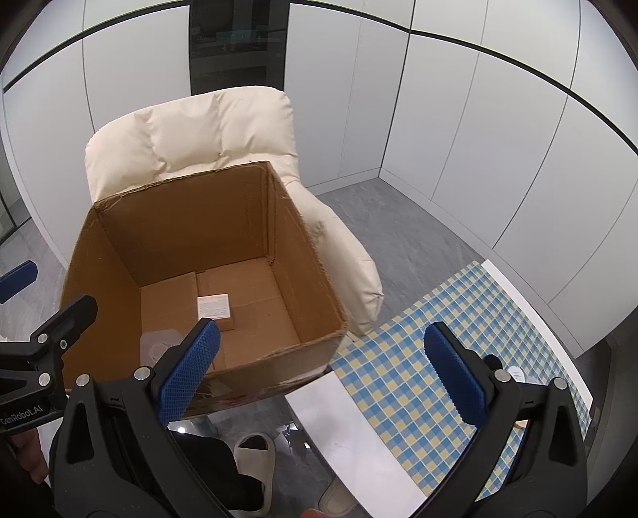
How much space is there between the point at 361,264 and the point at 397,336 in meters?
0.130

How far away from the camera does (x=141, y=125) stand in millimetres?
380

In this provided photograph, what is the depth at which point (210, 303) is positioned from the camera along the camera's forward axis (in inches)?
13.78

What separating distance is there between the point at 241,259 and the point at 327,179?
39.57 inches

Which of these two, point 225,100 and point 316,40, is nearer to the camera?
point 225,100

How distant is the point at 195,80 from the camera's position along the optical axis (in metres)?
0.606

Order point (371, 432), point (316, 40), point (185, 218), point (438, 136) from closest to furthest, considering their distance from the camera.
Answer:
point (371, 432)
point (185, 218)
point (316, 40)
point (438, 136)

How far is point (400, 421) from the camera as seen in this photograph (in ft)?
0.879

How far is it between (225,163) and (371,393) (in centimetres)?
55.6

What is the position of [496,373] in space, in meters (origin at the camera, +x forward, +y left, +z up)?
(0.060, -0.060, -0.042)

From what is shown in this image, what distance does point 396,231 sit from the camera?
125.2 cm

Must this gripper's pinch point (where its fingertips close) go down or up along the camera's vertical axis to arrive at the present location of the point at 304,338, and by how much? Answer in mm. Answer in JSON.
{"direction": "down", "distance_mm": 100}

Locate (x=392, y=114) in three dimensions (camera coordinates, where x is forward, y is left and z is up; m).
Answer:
(1.283, -0.442, 0.838)

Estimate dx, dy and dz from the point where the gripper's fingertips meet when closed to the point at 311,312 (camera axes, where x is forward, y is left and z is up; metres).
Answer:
(0.180, 0.013, -0.042)

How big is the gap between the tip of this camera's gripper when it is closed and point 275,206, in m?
0.272

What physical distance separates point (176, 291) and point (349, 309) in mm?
323

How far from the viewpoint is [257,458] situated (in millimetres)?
469

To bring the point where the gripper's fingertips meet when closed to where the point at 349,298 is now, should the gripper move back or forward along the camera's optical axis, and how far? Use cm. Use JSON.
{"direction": "forward", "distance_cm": 25.8}

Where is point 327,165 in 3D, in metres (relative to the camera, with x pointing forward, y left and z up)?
(1.294, -0.039, 0.471)

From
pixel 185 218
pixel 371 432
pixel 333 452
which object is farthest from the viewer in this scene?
pixel 185 218

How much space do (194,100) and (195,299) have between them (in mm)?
437

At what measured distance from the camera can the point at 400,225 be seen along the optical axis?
1289 millimetres

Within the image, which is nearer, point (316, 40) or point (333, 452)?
point (333, 452)

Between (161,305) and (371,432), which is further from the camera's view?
(161,305)

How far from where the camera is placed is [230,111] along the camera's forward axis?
1.523 feet

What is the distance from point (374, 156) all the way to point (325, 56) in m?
0.764

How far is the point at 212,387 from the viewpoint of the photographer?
6.91 inches
